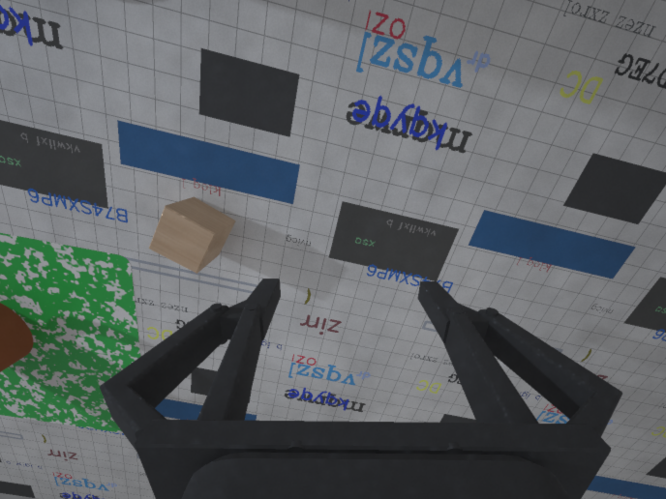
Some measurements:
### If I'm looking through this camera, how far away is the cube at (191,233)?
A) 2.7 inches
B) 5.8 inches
B

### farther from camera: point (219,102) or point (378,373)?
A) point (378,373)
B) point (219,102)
A

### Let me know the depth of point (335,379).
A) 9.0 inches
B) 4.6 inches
A

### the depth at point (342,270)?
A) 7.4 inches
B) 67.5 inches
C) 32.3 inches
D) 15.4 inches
A

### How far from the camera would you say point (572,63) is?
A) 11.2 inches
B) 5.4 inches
B

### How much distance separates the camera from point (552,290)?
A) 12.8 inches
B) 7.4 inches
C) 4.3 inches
B

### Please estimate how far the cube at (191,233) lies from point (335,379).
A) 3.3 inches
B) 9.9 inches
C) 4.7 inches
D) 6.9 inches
D

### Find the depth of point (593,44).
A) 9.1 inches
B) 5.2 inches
B

